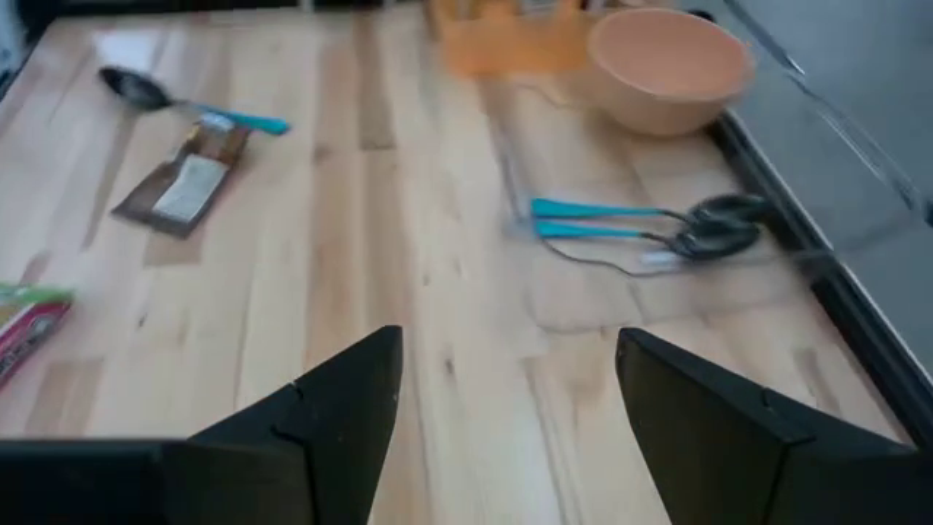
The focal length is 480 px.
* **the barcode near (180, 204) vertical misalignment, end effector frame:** 4.0 centimetres down.
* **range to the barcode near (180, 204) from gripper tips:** 41.0 centimetres.
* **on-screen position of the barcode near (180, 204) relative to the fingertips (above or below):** Above.
